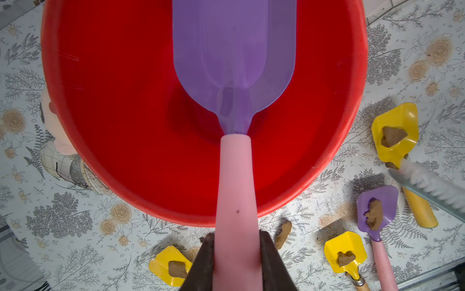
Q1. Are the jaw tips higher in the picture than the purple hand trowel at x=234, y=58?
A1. no

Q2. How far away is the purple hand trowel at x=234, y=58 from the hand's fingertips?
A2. 0.10 m

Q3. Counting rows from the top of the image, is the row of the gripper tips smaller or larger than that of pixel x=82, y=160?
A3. larger

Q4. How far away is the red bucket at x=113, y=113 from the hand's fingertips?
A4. 0.14 m

